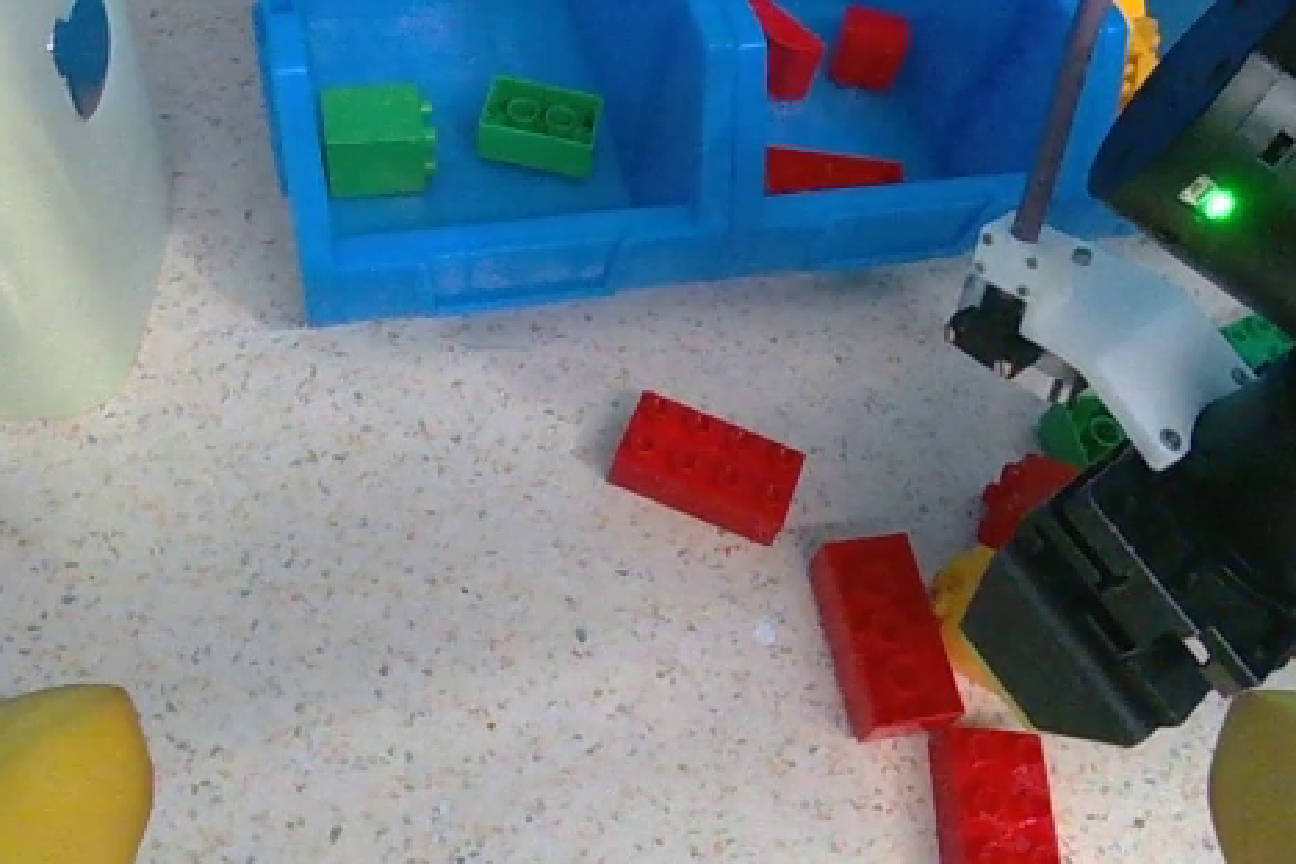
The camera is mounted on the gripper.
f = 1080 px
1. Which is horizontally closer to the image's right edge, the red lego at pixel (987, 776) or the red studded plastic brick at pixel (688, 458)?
the red lego
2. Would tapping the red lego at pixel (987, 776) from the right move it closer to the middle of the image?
yes
